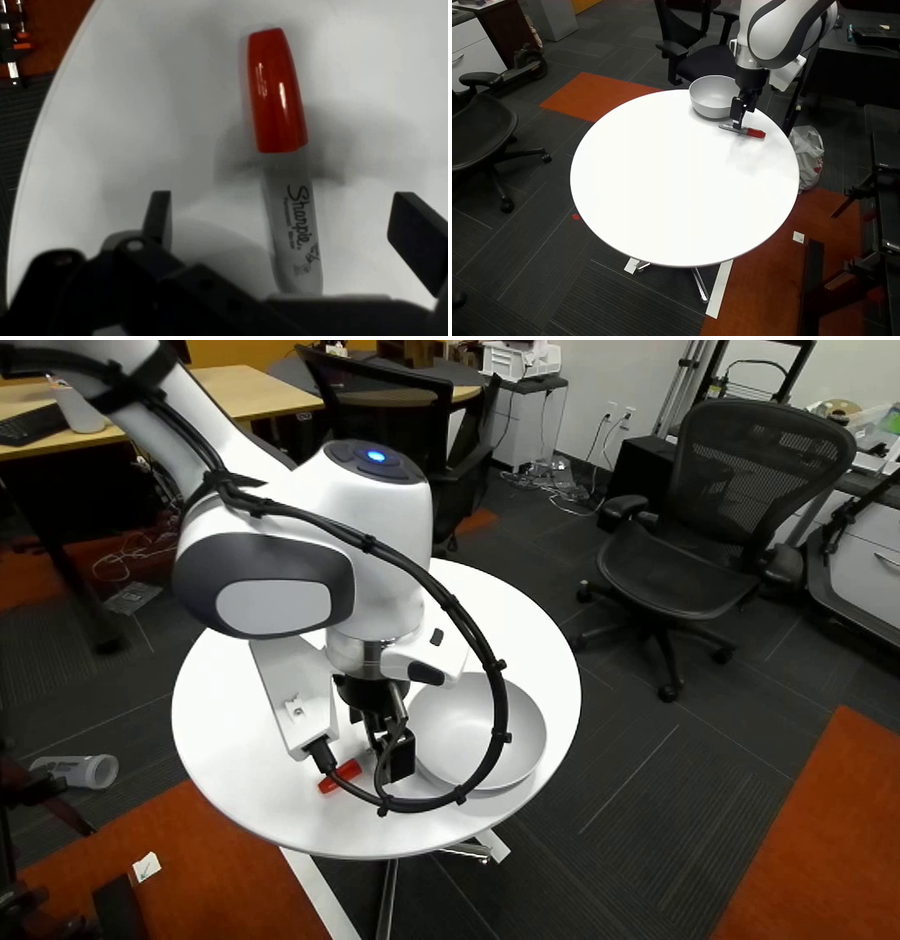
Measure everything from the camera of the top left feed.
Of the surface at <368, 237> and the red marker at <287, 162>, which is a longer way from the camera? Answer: surface at <368, 237>
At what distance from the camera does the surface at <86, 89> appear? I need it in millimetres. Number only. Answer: 178
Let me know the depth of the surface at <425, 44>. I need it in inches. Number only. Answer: 7.3
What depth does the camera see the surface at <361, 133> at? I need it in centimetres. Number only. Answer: 19.7
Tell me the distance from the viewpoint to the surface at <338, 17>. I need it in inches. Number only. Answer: 7.0
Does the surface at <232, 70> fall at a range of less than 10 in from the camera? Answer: Yes
